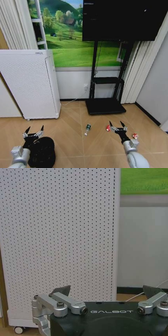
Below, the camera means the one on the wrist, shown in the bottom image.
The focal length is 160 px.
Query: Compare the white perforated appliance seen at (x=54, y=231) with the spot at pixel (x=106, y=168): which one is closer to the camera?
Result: The spot at pixel (x=106, y=168), I think.
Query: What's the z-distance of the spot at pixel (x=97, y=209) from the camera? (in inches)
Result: Looks like 25.1 in.
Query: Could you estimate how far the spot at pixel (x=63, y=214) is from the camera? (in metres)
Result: The camera is 0.671 m from the spot at pixel (x=63, y=214).
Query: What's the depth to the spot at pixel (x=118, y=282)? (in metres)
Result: 1.239 m from the camera.
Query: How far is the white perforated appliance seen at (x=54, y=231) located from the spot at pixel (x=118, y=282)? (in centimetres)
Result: My estimate is 75.9 cm.
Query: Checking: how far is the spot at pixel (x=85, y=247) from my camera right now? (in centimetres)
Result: 68.4 cm.
